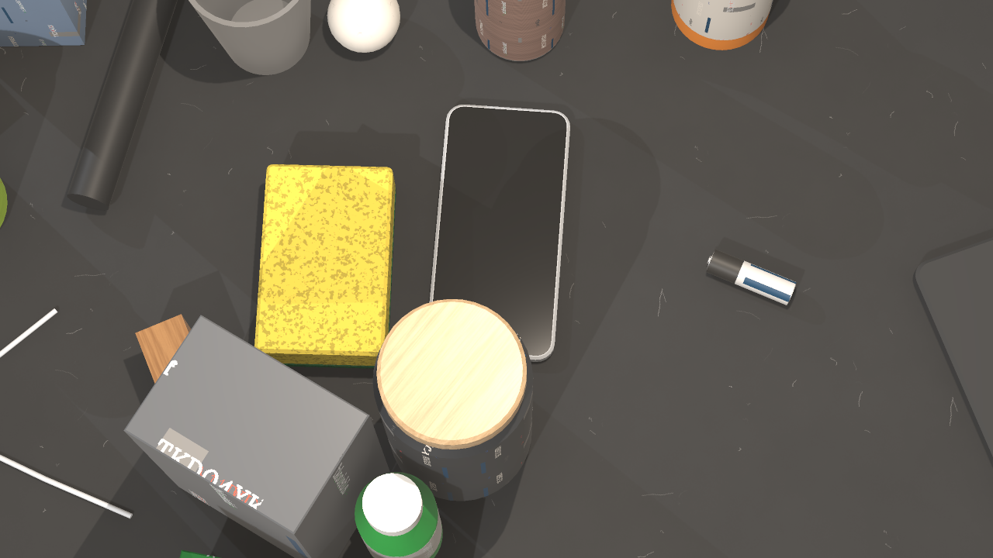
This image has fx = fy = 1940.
Depth comparison between the box located at [259, 442] and the sponge located at [326, 265]: which is farther? Answer in a sentence.
=> The sponge is further.
Roughly how far is the bottle located at [399, 518] from the ball located at [364, 23] in the actual scene? Answer in a sentence.
=> That's roughly 12 inches.
Depth of the spot at pixel [427, 372] from the viewer? Answer in a sentence.
=> It's roughly 37 inches from the lens.
Work out how far the spot at pixel [925, 452] is from the camera's viewpoint. Tell me briefly.
=> 43 inches, roughly.
Camera distance of the bottle located at [399, 518]? Tell me briefly.
=> 38 inches or so.
When you look at this picture and think about how far things are from the camera, which would you say is nearer, the ball located at [364, 23] or the spot at pixel [510, 384]? Answer in a sentence.
=> I'd say the spot at pixel [510, 384].
what is distance of the spot at pixel [289, 308] to the camera
Answer in a sentence.
=> It's 42 inches away.
